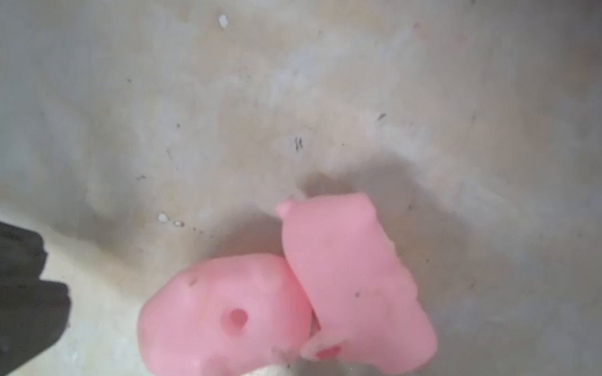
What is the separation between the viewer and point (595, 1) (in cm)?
9.8

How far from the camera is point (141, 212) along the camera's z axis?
122 millimetres

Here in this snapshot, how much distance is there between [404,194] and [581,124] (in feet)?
0.16

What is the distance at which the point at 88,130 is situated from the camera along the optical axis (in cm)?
12.6

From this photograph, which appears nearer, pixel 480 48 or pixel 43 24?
pixel 480 48

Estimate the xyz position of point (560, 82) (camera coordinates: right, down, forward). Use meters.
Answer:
(0.071, -0.027, 0.100)

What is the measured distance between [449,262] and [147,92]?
0.11m

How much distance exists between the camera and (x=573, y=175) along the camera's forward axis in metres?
0.10

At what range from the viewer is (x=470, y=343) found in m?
0.10

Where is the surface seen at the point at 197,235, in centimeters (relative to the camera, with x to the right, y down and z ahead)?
(-3.5, 1.5, 11.9)

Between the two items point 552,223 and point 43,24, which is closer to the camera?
point 552,223

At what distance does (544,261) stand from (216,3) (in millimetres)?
123

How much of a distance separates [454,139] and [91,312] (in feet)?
0.44

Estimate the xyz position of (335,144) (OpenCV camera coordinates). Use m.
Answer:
(0.010, -0.012, 0.111)

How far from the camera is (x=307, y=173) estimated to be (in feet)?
0.37

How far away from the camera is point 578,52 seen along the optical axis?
99mm

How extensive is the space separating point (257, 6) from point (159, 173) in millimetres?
61

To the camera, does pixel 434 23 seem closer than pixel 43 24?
Yes

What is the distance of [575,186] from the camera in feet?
0.33

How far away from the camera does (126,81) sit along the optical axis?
0.12 meters

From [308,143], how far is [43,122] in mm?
99
